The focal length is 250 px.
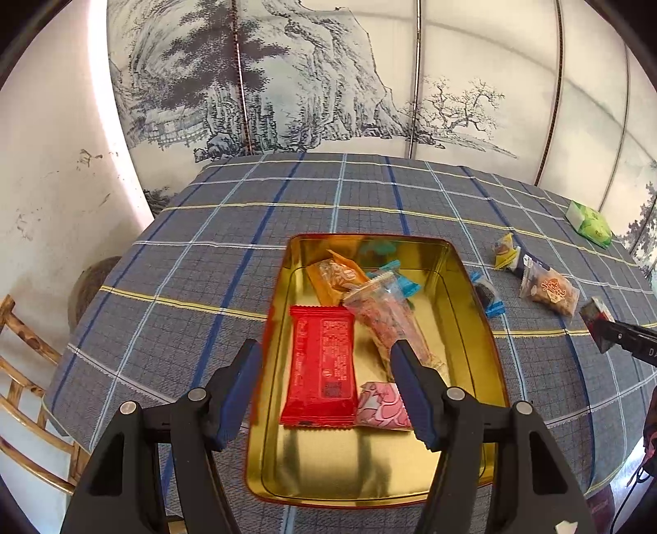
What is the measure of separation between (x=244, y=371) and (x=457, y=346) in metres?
0.202

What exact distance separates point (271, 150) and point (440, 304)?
674mm

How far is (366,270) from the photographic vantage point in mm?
277

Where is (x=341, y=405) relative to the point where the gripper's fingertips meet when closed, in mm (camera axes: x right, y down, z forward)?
(11, 60, 42)

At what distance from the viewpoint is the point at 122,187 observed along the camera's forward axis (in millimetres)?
700

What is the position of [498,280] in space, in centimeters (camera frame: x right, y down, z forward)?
(22.3, 0.2, 27.5)

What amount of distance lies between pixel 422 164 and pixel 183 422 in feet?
2.164

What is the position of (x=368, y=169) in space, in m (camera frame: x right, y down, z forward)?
(0.089, -0.236, 0.504)

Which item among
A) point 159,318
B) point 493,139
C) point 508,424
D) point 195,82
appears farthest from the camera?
point 493,139

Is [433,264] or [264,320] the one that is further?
[433,264]

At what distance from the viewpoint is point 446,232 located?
0.344 meters

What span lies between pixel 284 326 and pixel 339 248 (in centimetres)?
9.9

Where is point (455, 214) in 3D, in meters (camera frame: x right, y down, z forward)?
(0.221, -0.112, 0.384)

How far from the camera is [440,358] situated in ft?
0.684

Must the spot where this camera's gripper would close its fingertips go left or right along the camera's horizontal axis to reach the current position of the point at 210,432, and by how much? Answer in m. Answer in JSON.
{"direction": "left", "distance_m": 0.035}

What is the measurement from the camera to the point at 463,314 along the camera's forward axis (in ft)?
0.714

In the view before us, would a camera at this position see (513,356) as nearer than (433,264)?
Yes

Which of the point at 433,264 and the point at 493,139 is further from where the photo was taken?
the point at 493,139

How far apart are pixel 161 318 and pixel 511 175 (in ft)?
3.219

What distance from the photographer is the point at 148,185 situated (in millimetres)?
741

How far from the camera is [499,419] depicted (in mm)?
61

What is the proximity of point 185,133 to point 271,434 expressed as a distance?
0.847 metres

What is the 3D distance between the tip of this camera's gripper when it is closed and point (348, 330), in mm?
89

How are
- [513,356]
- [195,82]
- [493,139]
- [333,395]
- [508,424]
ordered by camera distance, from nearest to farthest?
[508,424] → [333,395] → [513,356] → [195,82] → [493,139]

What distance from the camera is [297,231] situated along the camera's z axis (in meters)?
0.345

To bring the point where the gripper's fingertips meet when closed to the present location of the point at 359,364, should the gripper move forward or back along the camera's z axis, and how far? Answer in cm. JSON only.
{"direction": "forward", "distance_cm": 7.9}

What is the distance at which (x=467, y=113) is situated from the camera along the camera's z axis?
0.544 meters
